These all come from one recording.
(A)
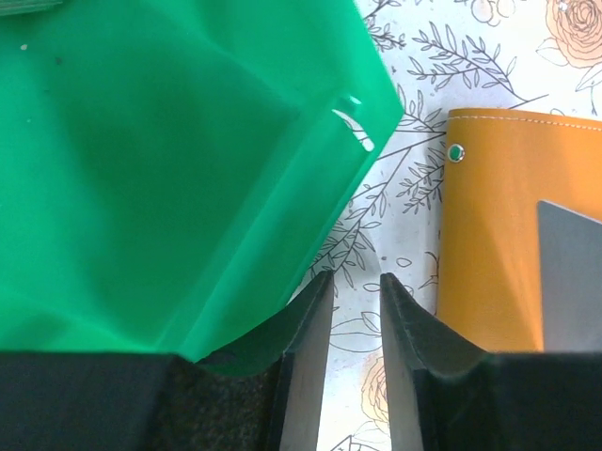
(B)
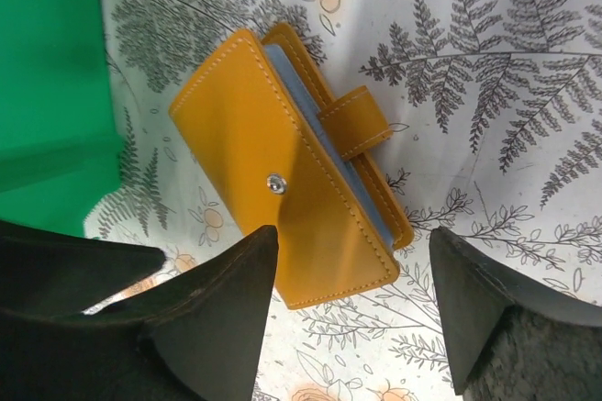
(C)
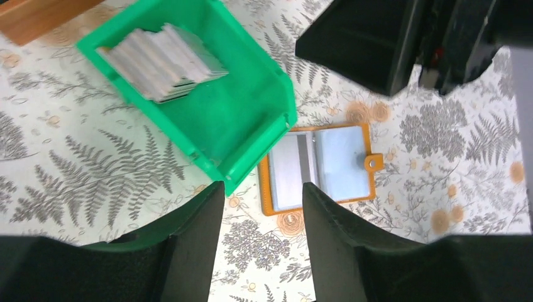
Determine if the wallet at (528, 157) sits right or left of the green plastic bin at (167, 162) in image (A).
right
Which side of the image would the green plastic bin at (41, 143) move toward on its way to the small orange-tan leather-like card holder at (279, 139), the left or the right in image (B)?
right
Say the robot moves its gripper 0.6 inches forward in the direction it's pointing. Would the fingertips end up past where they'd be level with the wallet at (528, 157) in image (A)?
nope
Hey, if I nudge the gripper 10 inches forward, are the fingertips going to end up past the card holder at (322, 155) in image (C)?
yep
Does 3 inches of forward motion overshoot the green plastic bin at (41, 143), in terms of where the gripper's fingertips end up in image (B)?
yep
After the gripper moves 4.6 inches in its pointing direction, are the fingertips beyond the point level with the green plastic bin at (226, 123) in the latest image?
nope
